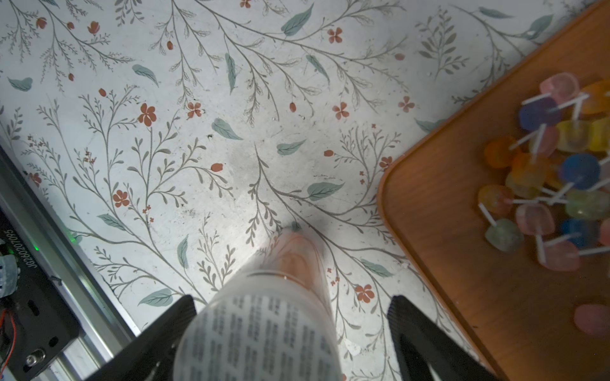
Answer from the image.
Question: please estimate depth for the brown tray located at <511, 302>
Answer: about 16.8 cm

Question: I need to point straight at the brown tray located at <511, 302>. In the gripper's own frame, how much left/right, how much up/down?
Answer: 16.9 cm right; 6.3 cm down

